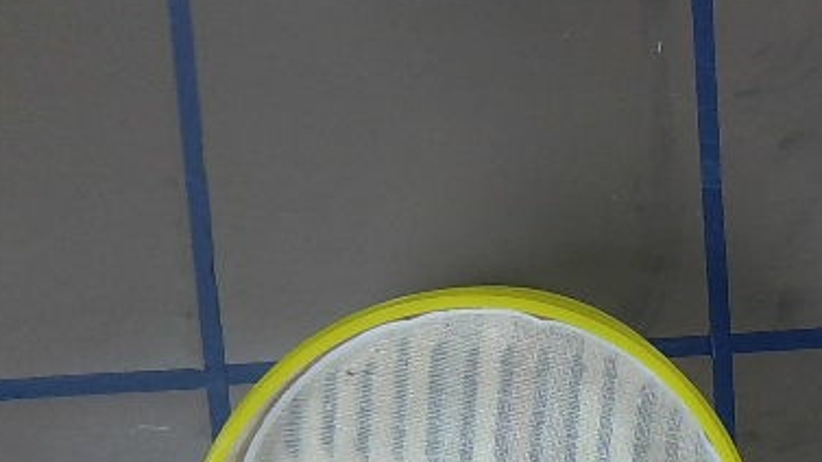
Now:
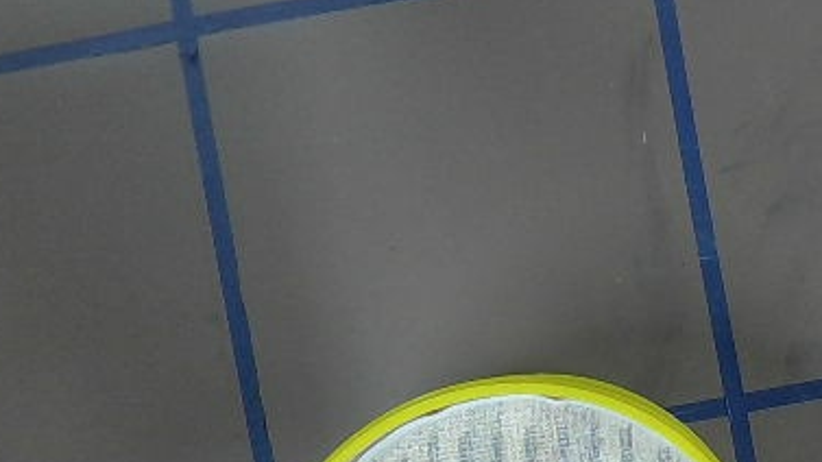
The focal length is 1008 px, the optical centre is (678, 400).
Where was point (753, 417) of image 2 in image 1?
[737, 359]
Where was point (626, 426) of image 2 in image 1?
[613, 355]
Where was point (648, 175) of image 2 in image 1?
[658, 89]
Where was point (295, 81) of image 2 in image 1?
out of view
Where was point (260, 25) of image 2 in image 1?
out of view
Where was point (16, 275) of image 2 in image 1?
out of view
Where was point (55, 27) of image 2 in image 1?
out of view
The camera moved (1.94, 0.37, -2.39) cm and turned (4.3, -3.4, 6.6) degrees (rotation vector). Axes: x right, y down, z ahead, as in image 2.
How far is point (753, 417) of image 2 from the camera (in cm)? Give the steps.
Match in image 1: (737, 359)
Lens distortion: small
Corrected for the turn = (737, 359) rotated by (-4.3, 3.4, -6.6) degrees = (796, 425)
Disparity in x = 796 - 753 = 43 px
Pixels from centre = 796 - 678 = 118 px
Depth = (focal length * move right - pixels from centre * move ahead) / disparity = (1008 * 1.94 - 118 * (-2.39)) / 43 = (1955.52 - (-282.02)) / 43 = 2237.54 / 43 = 52.0 cm
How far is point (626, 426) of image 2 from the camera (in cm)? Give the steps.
Match in image 1: (613, 355)
Lens distortion: small
Corrected for the turn = (613, 355) rotated by (-4.3, 3.4, -6.6) degrees = (672, 435)
Disparity in x = 672 - 626 = 46 px
Pixels from centre = 672 - 678 = -6 px
Depth = (focal length * move right - pixels from centre * move ahead) / disparity = (1008 * 1.94 - (-6) * (-2.39)) / 46 = (1955.52 - 14.34) / 46 = 1941.18 / 46 = 42.2 cm
